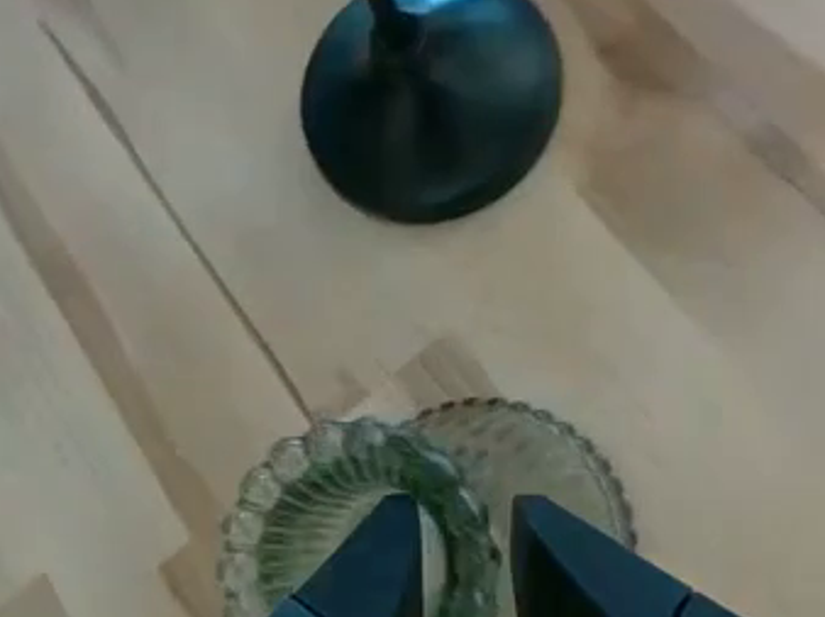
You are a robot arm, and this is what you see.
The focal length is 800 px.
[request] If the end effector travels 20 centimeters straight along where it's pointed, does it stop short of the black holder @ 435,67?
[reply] no
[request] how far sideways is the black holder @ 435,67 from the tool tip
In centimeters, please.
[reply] 0.4 centimeters left
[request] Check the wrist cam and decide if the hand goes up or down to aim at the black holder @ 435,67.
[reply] up
